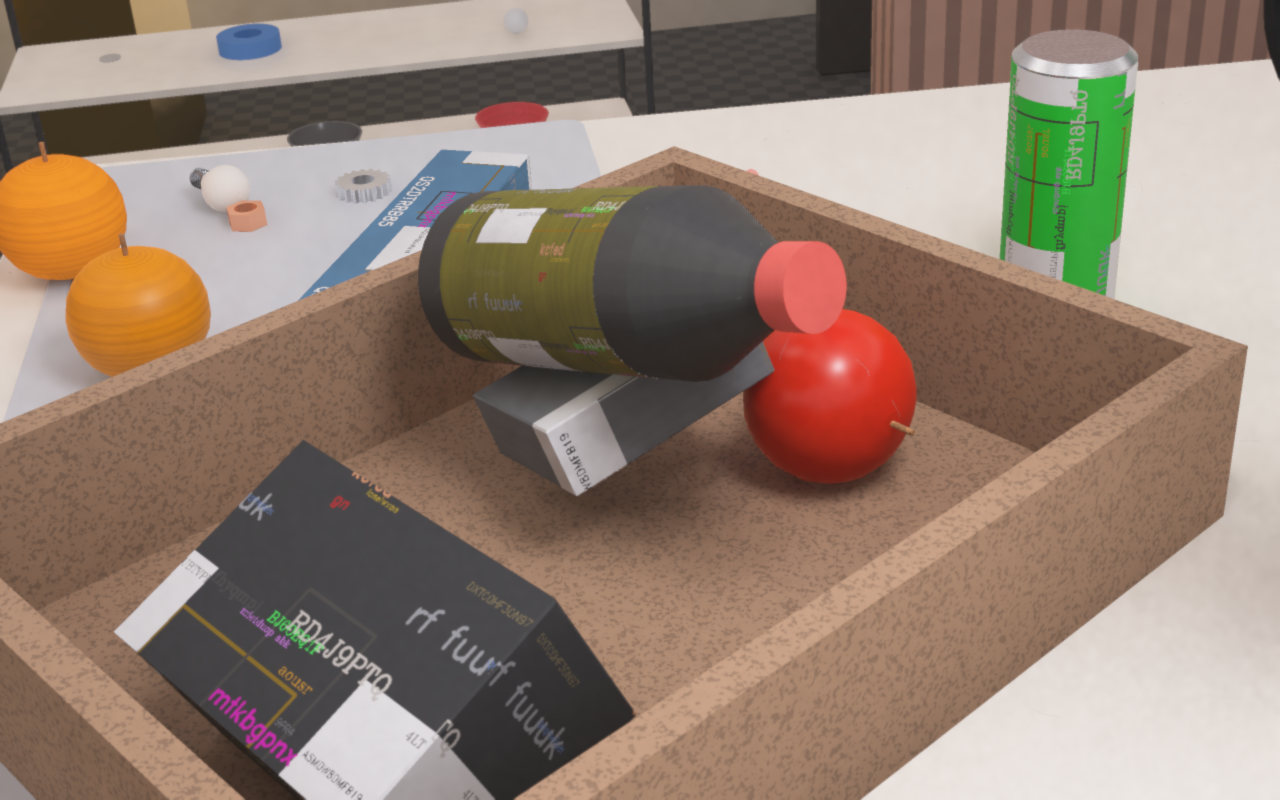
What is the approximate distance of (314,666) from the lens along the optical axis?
499 mm

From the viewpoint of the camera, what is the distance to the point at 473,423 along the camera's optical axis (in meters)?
0.751

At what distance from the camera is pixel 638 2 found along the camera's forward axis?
3.280 metres

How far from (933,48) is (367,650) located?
6.150ft

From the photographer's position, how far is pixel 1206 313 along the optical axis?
810 mm

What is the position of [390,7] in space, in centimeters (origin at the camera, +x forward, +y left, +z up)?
(320.1, 46.2, 72.7)

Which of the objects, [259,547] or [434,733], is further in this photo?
[259,547]

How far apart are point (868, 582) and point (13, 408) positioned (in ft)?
1.462

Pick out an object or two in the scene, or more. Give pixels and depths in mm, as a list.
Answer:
- box [372, 648]: 495 mm
- nut [246, 216]: 936 mm

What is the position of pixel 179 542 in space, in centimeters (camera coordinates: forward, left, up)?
(68.3, 18.2, -5.6)

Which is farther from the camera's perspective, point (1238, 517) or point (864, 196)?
point (864, 196)

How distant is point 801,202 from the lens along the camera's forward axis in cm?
76.0

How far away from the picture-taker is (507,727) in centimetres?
48.6

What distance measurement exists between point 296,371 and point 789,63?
2.526 meters

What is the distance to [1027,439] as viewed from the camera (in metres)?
0.709

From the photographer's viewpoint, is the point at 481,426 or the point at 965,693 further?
the point at 481,426

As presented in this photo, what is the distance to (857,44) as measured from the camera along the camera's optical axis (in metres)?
3.028

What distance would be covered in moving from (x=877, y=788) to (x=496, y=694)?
14.2cm
